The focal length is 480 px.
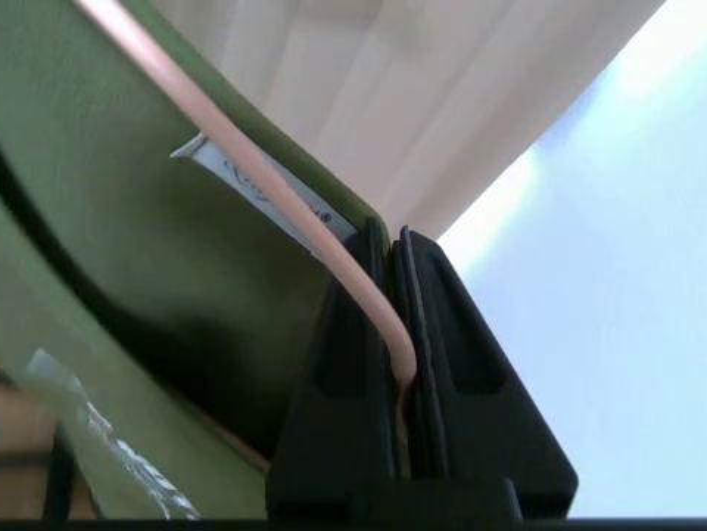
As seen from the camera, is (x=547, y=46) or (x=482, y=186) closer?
(x=547, y=46)

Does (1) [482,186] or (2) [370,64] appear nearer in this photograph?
(2) [370,64]

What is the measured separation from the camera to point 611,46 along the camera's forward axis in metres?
0.777

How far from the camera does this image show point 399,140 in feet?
3.003

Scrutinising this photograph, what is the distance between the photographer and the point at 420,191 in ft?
3.415

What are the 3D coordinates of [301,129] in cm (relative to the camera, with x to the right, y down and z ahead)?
(-9.4, -24.6, 87.1)

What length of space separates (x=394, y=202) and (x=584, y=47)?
1.502 ft

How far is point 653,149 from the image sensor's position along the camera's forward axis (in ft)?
2.430

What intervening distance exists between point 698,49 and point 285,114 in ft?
2.086

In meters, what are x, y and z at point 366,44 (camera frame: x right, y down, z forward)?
(0.020, -0.345, 0.756)

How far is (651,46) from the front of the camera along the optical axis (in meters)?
0.743

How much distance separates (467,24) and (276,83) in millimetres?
315

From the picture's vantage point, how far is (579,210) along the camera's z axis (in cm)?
84.4

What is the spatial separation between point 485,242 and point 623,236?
298 mm

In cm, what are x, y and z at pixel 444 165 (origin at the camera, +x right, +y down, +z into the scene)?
(18.4, -20.2, 98.1)

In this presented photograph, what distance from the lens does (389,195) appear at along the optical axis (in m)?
1.040

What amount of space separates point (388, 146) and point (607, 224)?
1.343 feet

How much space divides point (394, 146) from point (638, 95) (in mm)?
411

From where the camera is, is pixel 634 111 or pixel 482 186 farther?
pixel 482 186

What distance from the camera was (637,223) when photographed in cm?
76.1

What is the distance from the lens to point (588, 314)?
82.5cm
